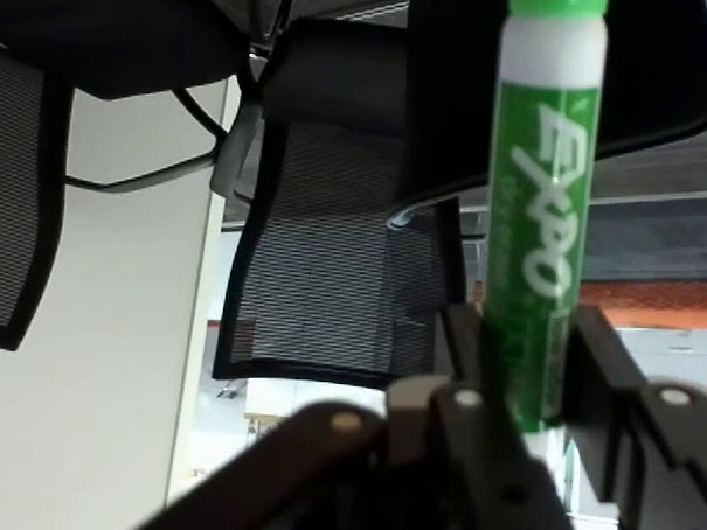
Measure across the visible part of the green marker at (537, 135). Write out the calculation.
Physical size ≈ 1.7 cm
Edge pixels: (491, 130), (594, 143)
Size in pixels = √((594 − 491)² + (143 − 130)²) = 104 px
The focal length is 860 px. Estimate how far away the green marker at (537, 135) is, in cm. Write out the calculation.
Distance from the camera = focal length × physical size ÷ size in pixels = 860 × 1.7 ÷ 104 = 14.1 cm
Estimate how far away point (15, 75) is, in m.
1.566
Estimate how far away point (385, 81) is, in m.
1.433
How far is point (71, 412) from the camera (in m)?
2.087
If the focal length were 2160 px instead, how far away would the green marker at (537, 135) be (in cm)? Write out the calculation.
Distance from the camera = focal length × physical size ÷ size in pixels = 2160 × 1.7 ÷ 104 = 35.3 cm
